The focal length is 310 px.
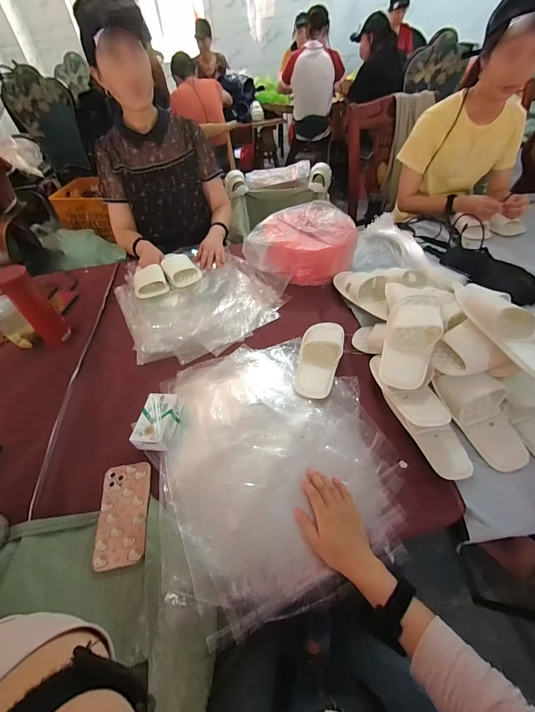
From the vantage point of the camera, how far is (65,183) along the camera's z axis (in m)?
2.236

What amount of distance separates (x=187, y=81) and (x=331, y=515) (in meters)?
2.363

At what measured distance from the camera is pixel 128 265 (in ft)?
3.417

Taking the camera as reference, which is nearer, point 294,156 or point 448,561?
point 448,561

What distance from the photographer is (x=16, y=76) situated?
1.755m

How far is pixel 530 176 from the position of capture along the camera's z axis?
1.434 m

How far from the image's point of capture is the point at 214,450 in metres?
0.566

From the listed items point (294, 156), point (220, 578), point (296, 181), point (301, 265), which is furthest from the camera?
point (294, 156)

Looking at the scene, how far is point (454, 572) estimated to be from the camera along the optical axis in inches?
36.07

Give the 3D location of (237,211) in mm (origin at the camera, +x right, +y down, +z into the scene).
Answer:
(-135, -642, 1356)

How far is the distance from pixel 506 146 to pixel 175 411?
4.341 ft

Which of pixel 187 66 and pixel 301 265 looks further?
pixel 187 66

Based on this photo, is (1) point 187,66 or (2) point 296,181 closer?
(2) point 296,181

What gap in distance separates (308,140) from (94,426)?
226.5 cm

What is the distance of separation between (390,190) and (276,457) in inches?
52.00

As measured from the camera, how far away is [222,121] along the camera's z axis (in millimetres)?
1935

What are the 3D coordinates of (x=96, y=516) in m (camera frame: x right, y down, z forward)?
(-0.292, 0.274, 0.522)

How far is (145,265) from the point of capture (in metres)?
0.940

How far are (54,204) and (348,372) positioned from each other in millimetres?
2321

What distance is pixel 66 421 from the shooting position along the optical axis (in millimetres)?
617

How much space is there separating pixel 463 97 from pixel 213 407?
1177mm

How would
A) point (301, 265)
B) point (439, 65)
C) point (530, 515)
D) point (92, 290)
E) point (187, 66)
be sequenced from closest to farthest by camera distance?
point (530, 515) < point (301, 265) < point (92, 290) < point (439, 65) < point (187, 66)

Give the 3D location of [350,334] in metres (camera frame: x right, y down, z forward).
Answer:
(0.206, -0.052, 0.760)
